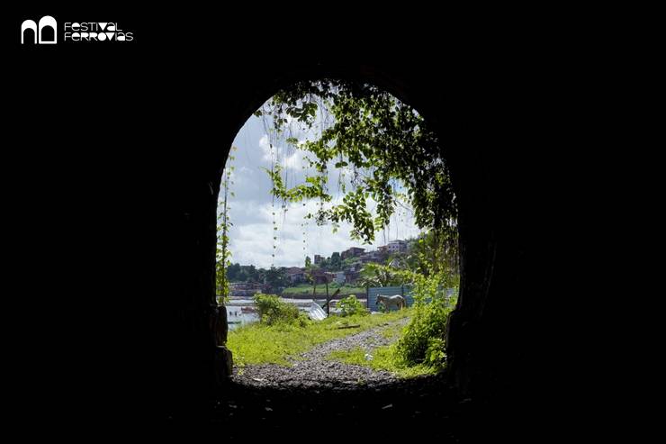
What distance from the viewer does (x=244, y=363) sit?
7.75 m

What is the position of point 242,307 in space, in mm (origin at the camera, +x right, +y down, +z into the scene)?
(-3125, 2954, 17062)

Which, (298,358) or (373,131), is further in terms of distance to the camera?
(298,358)

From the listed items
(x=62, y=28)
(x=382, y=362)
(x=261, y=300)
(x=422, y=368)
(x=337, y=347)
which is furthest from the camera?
(x=261, y=300)

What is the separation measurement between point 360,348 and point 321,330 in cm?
417

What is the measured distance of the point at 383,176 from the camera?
7.22 metres

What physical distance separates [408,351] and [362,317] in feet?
30.2

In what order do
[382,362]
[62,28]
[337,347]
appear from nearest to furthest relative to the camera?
[62,28] → [382,362] → [337,347]

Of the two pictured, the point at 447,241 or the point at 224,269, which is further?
the point at 224,269

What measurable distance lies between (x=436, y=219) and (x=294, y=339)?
6.67 m

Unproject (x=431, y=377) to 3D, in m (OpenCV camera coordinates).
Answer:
(1.15, 1.82, 5.77)

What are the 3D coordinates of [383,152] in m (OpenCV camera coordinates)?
(0.71, -0.97, 6.94)

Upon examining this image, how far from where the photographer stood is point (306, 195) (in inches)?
311

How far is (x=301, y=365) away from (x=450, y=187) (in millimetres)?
3836

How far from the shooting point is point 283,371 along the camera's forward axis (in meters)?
7.18

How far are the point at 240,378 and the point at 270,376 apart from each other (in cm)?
65

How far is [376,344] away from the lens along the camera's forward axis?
34.2ft

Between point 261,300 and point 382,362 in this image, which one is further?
point 261,300

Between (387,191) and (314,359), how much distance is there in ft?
11.5

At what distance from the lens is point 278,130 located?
659cm

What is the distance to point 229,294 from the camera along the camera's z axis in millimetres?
9242

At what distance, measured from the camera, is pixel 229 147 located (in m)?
4.80

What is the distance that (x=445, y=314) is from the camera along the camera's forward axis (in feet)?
25.1
